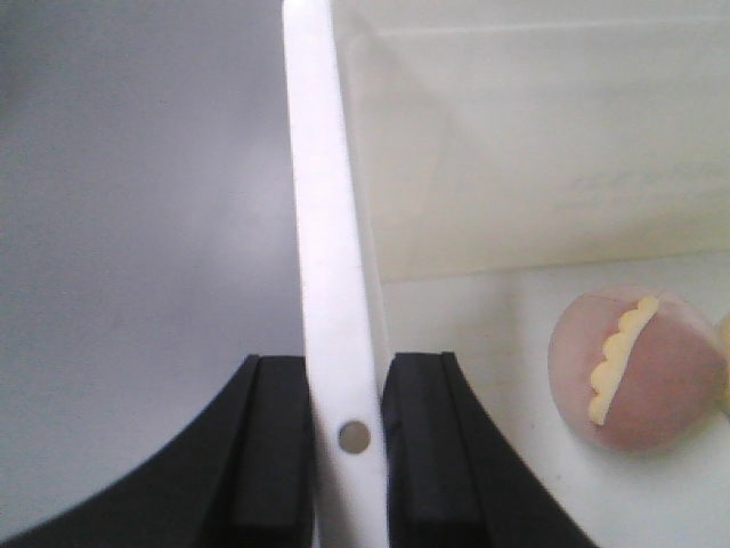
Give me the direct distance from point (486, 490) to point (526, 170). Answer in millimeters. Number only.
215
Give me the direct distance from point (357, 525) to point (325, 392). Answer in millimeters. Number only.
22
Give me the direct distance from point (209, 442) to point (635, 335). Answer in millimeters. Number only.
263
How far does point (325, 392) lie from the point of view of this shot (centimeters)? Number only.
10
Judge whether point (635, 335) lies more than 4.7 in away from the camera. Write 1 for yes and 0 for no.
1
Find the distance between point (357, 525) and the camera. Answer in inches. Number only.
4
